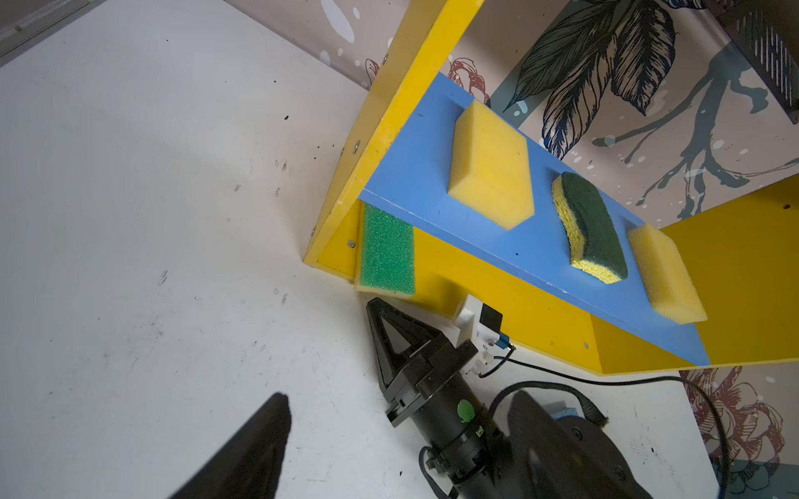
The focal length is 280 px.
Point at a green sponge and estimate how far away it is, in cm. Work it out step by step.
Location: (384, 265)
Edges: (357, 248), (414, 253)
Apparent span = sqrt((414 - 357)^2 + (253 - 248)^2) = 57 px
Actual span: about 7.0 cm
Depth = focal length * actual span / apparent span = 280 * 7.0 / 57 = 34.4 cm
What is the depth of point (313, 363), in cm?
26.9
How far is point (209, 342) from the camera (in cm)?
23.6
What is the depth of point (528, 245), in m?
0.269
